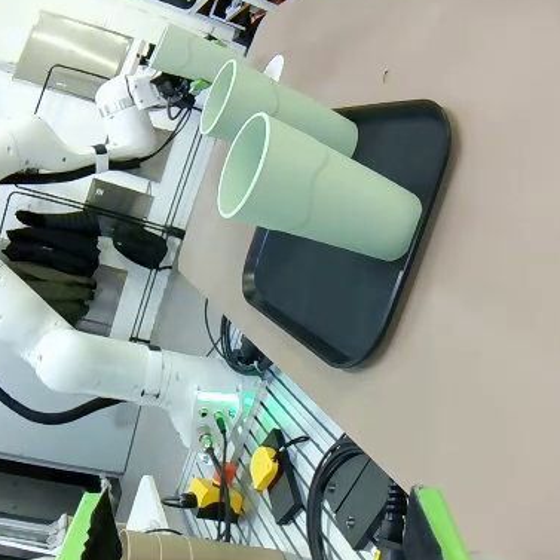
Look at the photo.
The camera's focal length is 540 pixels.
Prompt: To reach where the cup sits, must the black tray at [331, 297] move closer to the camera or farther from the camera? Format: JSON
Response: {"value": "closer"}

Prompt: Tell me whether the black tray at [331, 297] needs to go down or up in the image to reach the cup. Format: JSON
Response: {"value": "up"}

